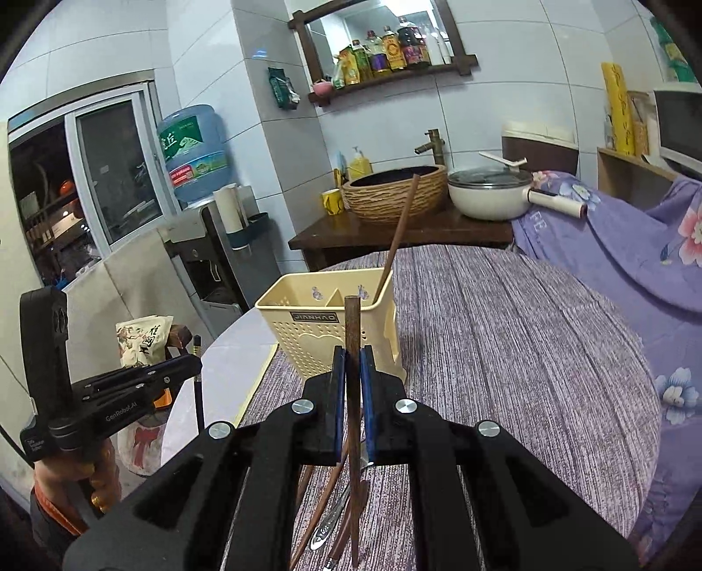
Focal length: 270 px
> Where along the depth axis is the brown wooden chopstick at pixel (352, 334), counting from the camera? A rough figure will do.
12 cm
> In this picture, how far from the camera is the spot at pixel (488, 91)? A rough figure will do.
78 cm
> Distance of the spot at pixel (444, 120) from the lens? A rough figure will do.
93 cm
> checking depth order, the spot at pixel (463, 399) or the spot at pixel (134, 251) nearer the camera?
the spot at pixel (463, 399)
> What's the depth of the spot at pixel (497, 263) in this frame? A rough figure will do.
51 cm
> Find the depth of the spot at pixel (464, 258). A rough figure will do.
57 cm
